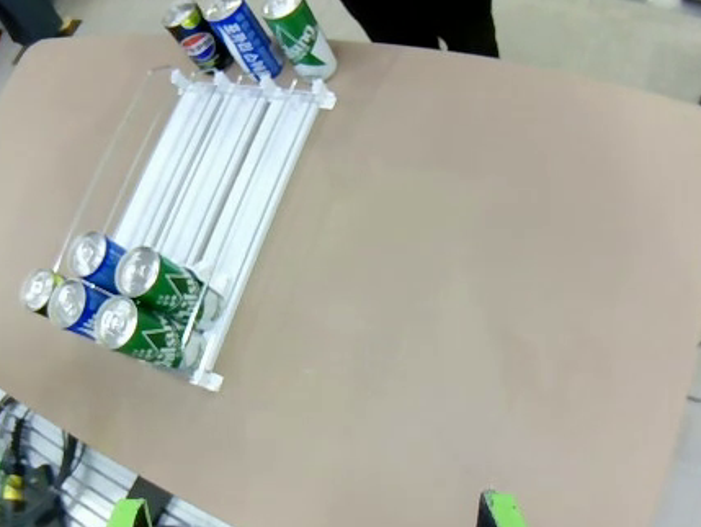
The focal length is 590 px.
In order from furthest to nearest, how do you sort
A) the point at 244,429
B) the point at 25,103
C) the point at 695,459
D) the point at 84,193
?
the point at 695,459 → the point at 25,103 → the point at 84,193 → the point at 244,429

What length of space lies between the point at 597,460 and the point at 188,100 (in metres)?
0.67

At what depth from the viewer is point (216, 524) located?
718mm

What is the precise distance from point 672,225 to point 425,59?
34.7 cm

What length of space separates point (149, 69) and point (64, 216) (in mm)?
259

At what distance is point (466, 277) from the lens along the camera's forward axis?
59.1cm

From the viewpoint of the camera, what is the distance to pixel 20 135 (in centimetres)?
91.3

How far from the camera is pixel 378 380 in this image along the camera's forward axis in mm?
581

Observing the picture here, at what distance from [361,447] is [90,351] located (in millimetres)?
377

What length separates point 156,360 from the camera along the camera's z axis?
57.5 cm

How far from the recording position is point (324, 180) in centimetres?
68.0

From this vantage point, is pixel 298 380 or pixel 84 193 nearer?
pixel 298 380

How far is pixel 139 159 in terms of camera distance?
0.79 meters

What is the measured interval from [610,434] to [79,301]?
52.7 centimetres

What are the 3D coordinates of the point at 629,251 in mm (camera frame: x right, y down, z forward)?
(279, -17, 551)

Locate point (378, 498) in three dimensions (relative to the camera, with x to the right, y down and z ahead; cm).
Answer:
(2.8, 22.4, 54.0)

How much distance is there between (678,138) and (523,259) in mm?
229

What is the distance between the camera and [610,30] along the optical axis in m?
1.66

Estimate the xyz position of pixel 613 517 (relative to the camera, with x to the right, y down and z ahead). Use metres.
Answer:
(0.243, 0.225, 0.470)

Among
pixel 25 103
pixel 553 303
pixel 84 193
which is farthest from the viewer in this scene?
pixel 25 103

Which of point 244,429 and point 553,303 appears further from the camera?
point 244,429

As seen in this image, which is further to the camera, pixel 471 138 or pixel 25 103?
pixel 25 103

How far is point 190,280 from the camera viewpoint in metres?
0.59
